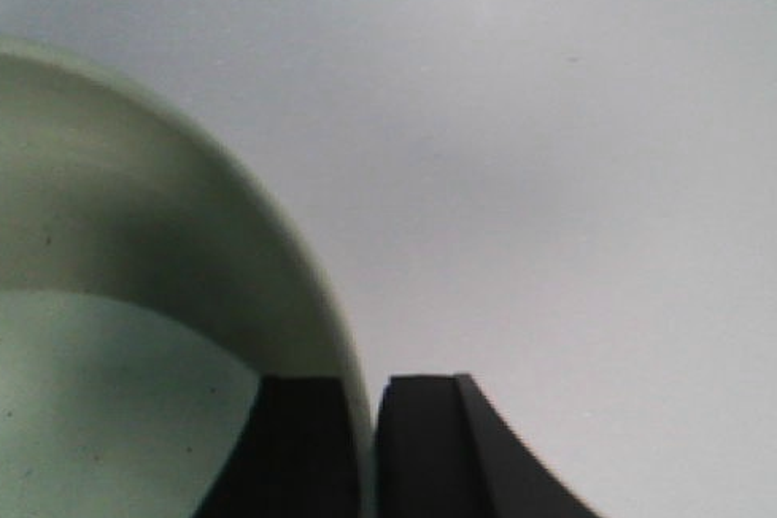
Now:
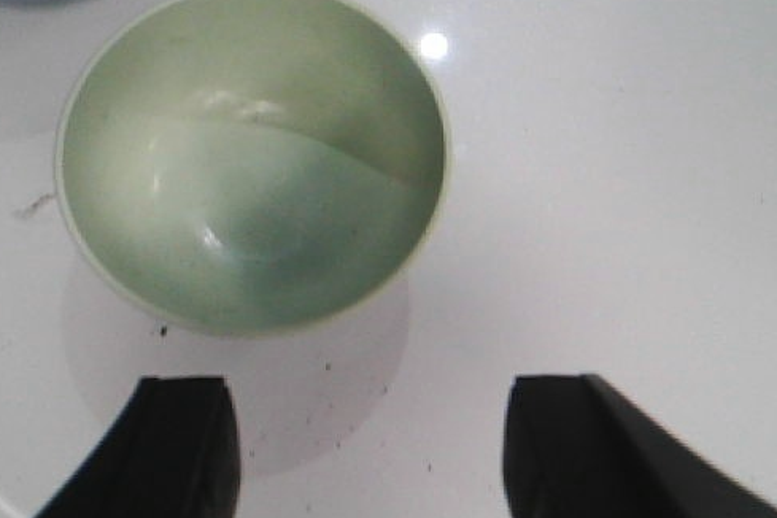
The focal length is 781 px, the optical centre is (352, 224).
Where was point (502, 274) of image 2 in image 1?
hidden
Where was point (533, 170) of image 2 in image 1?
[455, 228]
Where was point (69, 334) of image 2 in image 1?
out of view
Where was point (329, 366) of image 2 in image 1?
out of view
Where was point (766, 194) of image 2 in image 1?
out of view
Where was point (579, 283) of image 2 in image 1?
[541, 394]
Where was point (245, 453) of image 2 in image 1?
out of view
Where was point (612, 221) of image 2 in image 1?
[582, 288]
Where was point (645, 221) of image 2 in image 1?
[632, 279]
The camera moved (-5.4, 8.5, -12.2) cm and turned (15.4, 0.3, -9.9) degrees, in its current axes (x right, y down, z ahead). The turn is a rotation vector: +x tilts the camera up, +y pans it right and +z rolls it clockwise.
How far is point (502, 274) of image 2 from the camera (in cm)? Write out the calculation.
Same point in image 1: hidden, so can't triangulate
Depth by eye ≈ 31.4 cm
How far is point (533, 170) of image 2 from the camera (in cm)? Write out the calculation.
Same point in image 1: (455, 228)
Lens distortion: small
Corrected for the turn = (455, 228) rotated by (-15.4, -0.3, 9.9) degrees = (434, 461)
Parallax in y = 461 - 170 = 291 px
Pixels from centre = 461 - 224 = 237 px
Depth = (focal length * move down - pixels from centre * move ahead) / parallax = (781 * 8.5 - 237 * (-12.2)) / 291 = (6638.5 - (-2891.4)) / 291 = 9529.9 / 291 = 32.7 cm
